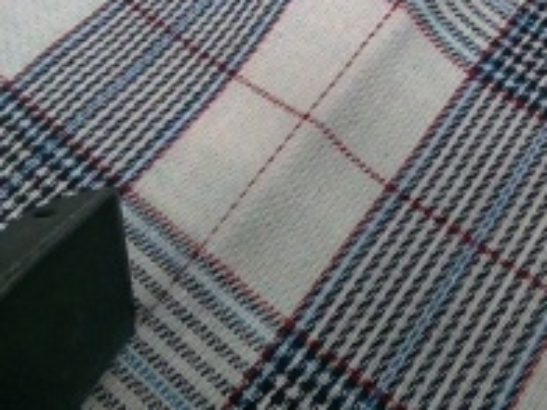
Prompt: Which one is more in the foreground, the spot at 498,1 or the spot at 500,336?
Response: The spot at 500,336.

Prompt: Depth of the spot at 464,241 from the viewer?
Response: About 97 millimetres.

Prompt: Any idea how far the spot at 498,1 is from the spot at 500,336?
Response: About 66 millimetres.

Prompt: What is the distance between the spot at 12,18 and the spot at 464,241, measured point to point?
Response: About 99 millimetres.

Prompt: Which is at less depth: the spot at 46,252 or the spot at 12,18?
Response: The spot at 46,252.

